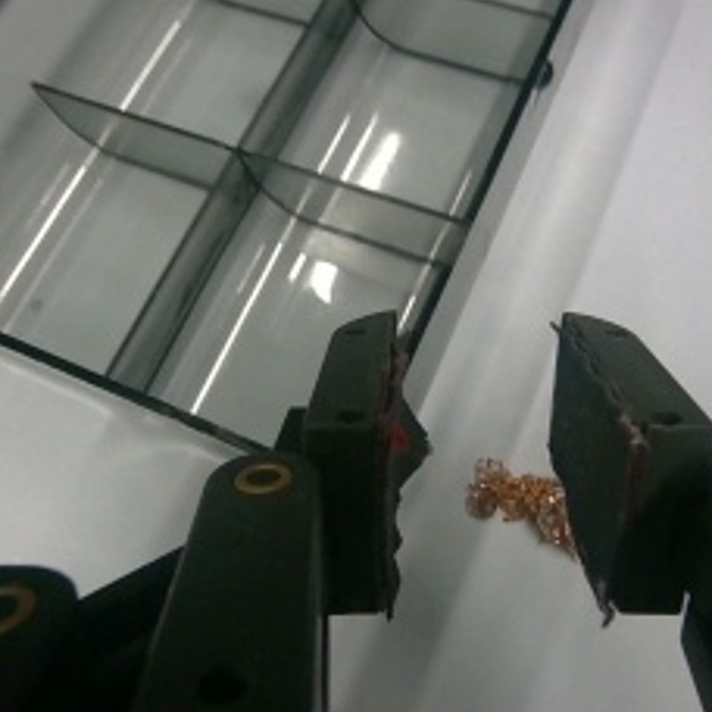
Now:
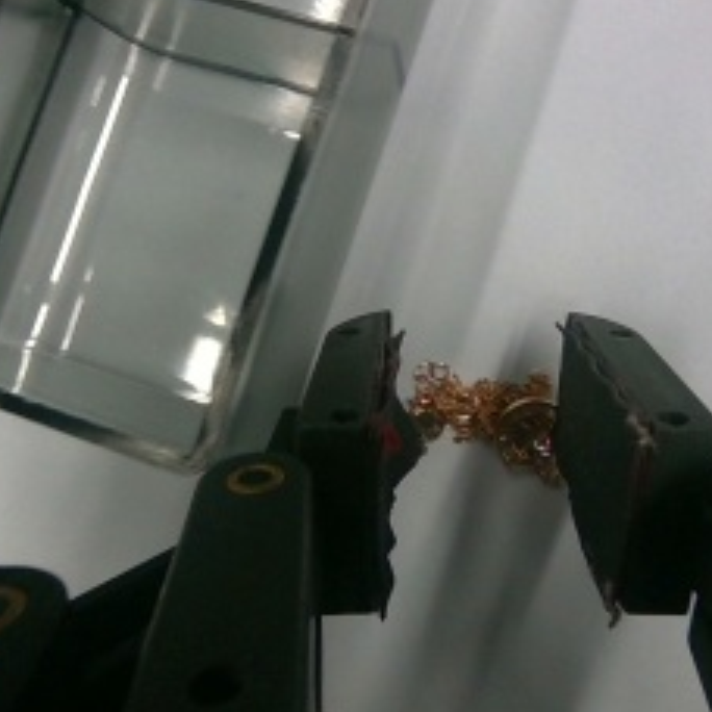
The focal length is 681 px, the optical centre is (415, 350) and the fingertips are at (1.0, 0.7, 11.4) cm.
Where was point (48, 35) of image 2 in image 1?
[236, 205]
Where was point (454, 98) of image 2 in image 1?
[516, 271]
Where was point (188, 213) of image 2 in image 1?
[315, 339]
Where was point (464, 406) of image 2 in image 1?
[513, 491]
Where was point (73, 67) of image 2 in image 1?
[246, 228]
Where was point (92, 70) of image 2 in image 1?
[257, 231]
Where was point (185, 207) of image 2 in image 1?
[313, 335]
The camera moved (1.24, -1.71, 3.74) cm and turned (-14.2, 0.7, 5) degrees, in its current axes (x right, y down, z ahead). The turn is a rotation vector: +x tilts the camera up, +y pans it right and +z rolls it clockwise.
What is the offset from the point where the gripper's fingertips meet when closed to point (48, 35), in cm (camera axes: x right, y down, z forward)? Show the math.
Match in image 1: (236, 205)
Lens distortion: small
Corrected for the turn = (236, 205) rotated by (14.2, -0.7, -5) degrees = (190, 33)
Parallax in x = 190 - 48 = 142 px
Pixels from centre = 190 - 415 = -225 px
Depth = (focal length · move right - pixels from centre · move ahead) / parallax = (681 · 1.24 - (-225) · 3.74) / 142 = (844.44 - (-841.5)) / 142 = 1685.94 / 142 = 11.9 cm
Right of the camera = (x - centre x) · depth / focal length = (48 - 415) · 11.9 / 681 = -6.4 cm
Down from the camera = (y - centre y) · depth / focal length = (35 - 350) · 11.9 / 681 = -5.5 cm
Offset = (right, down, depth) - fingertips = (-6.4, -5.5, 11.9) - (1.0, 0.7, 11.4) = (-7.4, -6.2, 0.5) cm
Would closing now pinch that exact spot? no
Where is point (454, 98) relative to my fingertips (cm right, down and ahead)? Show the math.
Match in image 1: (516, 271)
Lens distortion: small
Corrected for the turn = (516, 271) rotated by (14.2, -0.7, -5) degrees = (498, 83)
Parallax in x = 498 - 454 = 44 px
Pixels from centre = 498 - 415 = 83 px
Depth = (focal length · move right - pixels from centre · move ahead) / parallax = (681 · 1.24 - 83 · 3.74) / 44 = (844.44 - 310.42) / 44 = 534.02 / 44 = 12.1 cm
Right of the camera = (x - centre x) · depth / focal length = (454 - 415) · 12.1 / 681 = 0.7 cm
Down from the camera = (y - centre y) · depth / focal length = (98 - 350) · 12.1 / 681 = -4.5 cm
Offset = (right, down, depth) - fingertips = (0.7, -4.5, 12.1) - (1.0, 0.7, 11.4) = (-0.3, -5.2, 0.7) cm
Would closing now pinch that exact spot? no
